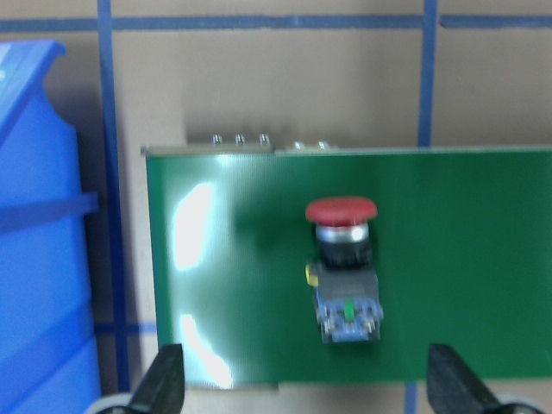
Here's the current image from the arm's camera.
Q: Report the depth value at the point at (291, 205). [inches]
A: About 10 in from the camera.
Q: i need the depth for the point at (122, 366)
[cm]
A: The camera is 33 cm from the point at (122, 366).
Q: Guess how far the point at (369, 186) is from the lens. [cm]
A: It's about 24 cm away.
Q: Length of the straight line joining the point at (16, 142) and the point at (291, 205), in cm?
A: Close to 16 cm.
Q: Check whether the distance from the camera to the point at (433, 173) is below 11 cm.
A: No
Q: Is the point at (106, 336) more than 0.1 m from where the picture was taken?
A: Yes
